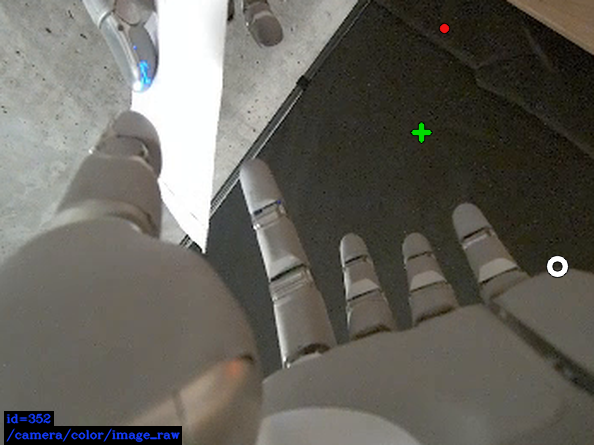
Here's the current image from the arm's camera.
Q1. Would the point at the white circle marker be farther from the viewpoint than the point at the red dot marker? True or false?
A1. False.

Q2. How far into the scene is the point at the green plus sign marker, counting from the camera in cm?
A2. 62.6

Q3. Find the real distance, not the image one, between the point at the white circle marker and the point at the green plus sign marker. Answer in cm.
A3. 28.4

